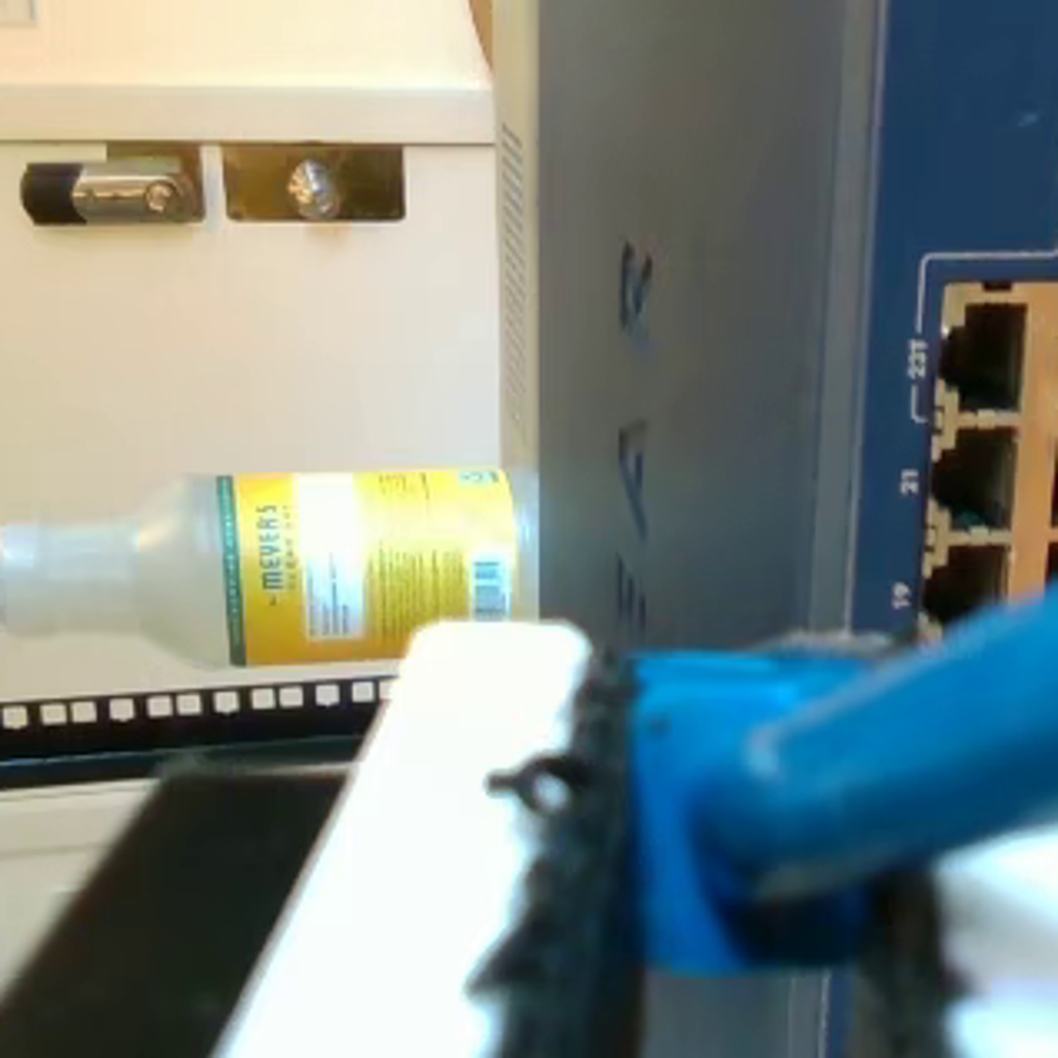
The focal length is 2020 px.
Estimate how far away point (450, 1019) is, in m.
0.07
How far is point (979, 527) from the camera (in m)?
0.23
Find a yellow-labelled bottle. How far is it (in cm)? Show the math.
Position in the image: (251, 570)
Edges: (234, 478), (239, 664)
Span in pixels = sqrt((239 - 234)^2 + (664 - 478)^2) = 186 px
Physical span ≈ 6.2 cm
Distance from the camera = focal length * physical span / span in pixels = 2020 * 6.2 / 186 = 67.3 cm
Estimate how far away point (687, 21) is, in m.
0.28
